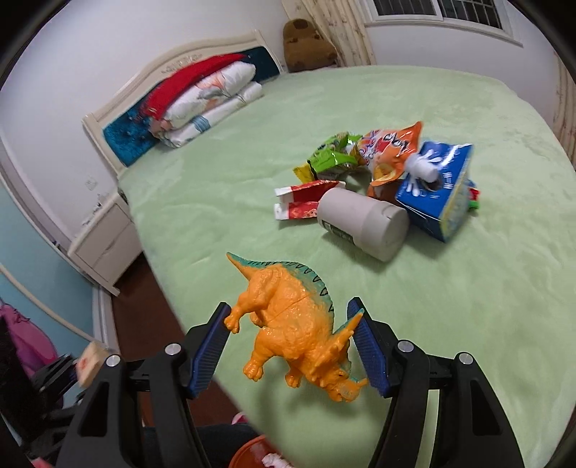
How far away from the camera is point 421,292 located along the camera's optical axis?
0.156 meters

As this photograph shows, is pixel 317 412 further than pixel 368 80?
No

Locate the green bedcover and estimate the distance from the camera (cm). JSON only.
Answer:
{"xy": [450, 324], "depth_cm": 12.9}

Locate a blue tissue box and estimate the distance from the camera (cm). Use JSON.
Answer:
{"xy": [439, 187], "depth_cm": 14.6}

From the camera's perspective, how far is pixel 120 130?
3.352ft

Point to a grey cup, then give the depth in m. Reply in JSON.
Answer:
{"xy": [364, 227], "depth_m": 0.174}

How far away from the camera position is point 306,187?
24.3cm

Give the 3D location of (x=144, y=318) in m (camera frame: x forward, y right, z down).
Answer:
(1.010, -0.826, 0.385)

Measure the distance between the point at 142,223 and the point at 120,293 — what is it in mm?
1182

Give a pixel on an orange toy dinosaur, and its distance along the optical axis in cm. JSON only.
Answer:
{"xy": [292, 320], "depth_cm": 9.4}

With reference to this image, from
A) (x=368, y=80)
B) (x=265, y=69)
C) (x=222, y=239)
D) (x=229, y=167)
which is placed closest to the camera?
(x=222, y=239)

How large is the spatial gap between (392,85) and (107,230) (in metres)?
1.665

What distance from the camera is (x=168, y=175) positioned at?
2.113 feet

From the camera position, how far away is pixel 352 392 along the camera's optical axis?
8.6cm

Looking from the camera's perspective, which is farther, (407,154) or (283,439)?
(407,154)

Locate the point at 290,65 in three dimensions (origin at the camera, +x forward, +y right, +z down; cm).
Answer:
(164.1, 0.2, -184.4)

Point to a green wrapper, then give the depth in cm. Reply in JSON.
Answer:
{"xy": [331, 158], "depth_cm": 24.3}

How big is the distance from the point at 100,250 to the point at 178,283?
130.3 cm

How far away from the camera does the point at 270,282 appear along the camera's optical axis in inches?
4.17

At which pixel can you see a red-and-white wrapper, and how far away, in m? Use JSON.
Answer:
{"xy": [302, 206], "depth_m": 0.251}

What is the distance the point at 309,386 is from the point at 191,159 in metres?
0.757

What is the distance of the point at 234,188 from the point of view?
0.379 m

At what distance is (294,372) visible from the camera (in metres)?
0.103
